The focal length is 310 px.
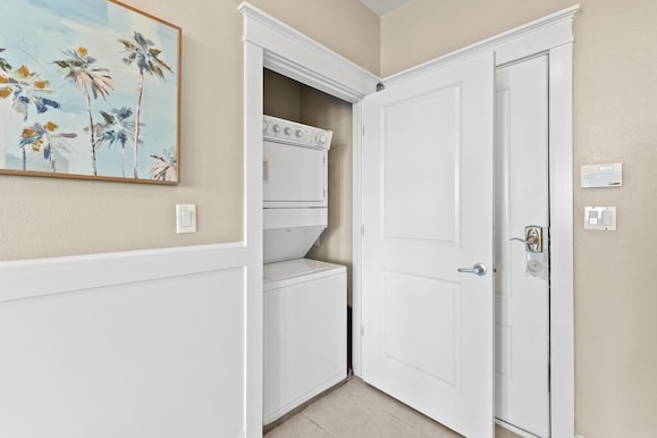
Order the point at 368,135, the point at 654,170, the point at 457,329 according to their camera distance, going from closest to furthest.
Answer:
the point at 654,170
the point at 457,329
the point at 368,135

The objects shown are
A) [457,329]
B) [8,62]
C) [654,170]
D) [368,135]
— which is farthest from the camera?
[368,135]

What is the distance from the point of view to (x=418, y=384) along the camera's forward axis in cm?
185

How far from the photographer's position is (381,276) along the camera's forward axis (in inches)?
81.3

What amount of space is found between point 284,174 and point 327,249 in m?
0.90

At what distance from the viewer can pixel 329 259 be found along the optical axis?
101 inches

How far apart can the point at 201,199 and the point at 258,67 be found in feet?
2.35

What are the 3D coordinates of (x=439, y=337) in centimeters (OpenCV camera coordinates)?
(64, 68, 175)

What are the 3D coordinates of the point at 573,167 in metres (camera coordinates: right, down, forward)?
(1.20, -0.25, 1.44)

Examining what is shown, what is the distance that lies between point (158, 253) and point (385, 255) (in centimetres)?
131

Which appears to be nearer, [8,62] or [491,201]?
[8,62]

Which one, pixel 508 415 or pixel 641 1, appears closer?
pixel 641 1

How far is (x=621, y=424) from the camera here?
1.36 metres

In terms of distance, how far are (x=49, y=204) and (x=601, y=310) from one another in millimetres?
2280

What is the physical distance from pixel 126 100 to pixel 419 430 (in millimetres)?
2130

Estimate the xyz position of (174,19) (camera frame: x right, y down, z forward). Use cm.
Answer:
(-64, -83, 129)

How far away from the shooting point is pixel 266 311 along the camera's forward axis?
1737 mm

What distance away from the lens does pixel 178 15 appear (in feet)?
4.29

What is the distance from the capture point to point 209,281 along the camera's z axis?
1411 millimetres

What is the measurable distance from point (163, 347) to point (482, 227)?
1.55 meters

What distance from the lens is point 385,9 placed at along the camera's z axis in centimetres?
220

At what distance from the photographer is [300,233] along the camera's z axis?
221cm

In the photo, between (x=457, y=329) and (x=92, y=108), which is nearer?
(x=92, y=108)
